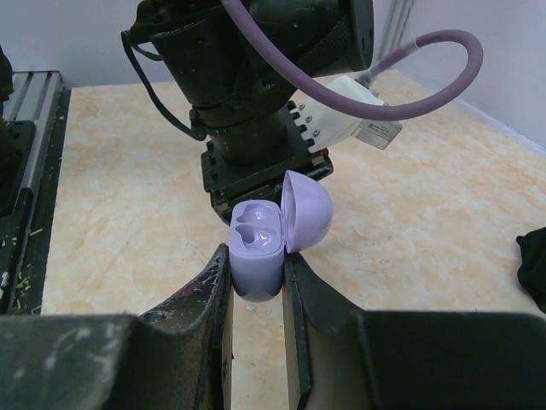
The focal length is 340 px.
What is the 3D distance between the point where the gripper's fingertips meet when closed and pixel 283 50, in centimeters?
10.2

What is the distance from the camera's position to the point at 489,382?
0.099ft

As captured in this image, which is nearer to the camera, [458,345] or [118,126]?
[458,345]

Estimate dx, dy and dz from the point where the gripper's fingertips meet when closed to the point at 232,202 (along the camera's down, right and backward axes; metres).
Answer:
(-0.024, -0.028, -0.110)

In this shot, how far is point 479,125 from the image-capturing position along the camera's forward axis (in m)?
0.61

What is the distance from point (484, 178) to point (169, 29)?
1.532 feet

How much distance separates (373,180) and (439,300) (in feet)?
0.60

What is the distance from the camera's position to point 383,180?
448 mm

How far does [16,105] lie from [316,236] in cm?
59.9

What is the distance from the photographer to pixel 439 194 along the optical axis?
0.44m

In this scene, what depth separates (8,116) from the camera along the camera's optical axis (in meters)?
0.49

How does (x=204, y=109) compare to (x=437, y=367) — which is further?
(x=204, y=109)

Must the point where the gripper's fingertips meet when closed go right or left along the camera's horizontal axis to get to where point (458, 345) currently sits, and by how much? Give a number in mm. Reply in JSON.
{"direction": "right", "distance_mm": 22}

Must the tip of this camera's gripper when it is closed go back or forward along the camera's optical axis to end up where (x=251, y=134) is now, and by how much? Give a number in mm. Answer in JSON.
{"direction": "forward", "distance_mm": 77}

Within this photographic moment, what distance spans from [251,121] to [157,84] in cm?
48.0

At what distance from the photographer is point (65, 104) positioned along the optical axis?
547 millimetres

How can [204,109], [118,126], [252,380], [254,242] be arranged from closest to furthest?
[254,242], [204,109], [252,380], [118,126]

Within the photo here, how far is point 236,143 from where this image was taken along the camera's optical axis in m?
0.23

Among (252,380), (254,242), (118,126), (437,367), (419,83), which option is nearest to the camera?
(437,367)

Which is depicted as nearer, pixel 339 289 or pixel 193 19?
pixel 193 19

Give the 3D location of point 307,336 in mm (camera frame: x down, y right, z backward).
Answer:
(26, 7, -68)

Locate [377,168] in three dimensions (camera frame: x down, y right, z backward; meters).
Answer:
(-0.055, 0.147, -0.469)

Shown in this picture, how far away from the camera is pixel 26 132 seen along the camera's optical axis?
0.44m

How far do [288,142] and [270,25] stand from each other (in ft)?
0.31

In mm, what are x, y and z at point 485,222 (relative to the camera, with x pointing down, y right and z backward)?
(18, 256, -400)

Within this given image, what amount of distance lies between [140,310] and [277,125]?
0.19 metres

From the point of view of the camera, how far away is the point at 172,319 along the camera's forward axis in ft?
0.23
